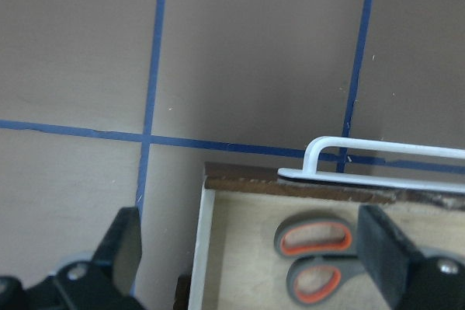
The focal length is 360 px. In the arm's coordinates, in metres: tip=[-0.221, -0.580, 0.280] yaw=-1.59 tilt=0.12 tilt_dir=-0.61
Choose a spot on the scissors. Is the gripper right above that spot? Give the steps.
Scissors: at (319, 240)
Spot straight below the gripper: (222, 130)
Gap right in the image: about 0.082 m
Gap up in the image: about -0.087 m
Image right, in the arm's axes = (cos(yaw), sin(yaw)) = (cos(-1.59), sin(-1.59)) = (-0.019, -1.000)
Image up, in the arm's axes = (-sin(yaw), cos(yaw)) = (1.000, -0.019)
Move = gap right * image right + gap up * image up = 0.082 * (-0.019, -1.000) + (-0.087) * (1.000, -0.019) = (-0.089, -0.080) m
New position = tip + move = (-0.221, -0.580) + (-0.089, -0.080) = (-0.310, -0.660) m
Length of the move = sqrt((-0.089)^2 + (-0.080)^2) = 0.120 m
Lined up (within 0.02 m)? 0.120 >= 0.02, so no
